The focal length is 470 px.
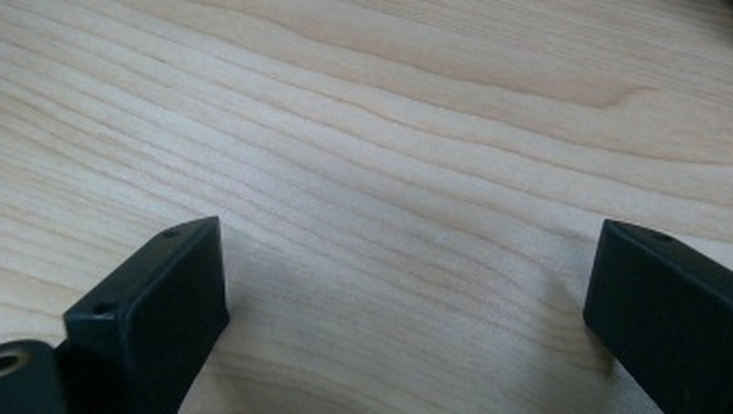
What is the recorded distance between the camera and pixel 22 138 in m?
0.125

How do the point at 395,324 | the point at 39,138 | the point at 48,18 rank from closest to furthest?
the point at 395,324
the point at 39,138
the point at 48,18

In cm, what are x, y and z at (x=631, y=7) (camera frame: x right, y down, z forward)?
(8.5, -6.4, 15.2)

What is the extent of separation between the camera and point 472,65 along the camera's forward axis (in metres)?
0.139

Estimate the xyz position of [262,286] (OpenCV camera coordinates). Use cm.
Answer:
(-2.4, 1.8, 10.5)

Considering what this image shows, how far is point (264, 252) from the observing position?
4.29 inches

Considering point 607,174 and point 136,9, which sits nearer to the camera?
point 607,174

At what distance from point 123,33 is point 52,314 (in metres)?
0.090

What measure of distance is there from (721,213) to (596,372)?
0.178 ft

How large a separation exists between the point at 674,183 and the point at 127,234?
0.136 m

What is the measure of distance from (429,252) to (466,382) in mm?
30

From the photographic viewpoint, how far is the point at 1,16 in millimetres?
149

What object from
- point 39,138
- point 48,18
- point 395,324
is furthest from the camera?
point 48,18

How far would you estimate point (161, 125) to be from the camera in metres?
0.128

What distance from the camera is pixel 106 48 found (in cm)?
14.2

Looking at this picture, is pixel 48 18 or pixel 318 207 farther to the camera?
pixel 48 18

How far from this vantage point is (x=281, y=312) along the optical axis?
4.01 inches

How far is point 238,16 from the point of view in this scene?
14.9cm

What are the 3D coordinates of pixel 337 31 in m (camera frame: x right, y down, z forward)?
(-0.009, -0.054, 0.146)

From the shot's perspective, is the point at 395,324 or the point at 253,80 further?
the point at 253,80

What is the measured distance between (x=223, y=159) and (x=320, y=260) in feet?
0.127

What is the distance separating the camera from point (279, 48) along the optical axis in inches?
5.60

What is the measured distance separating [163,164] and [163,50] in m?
0.043
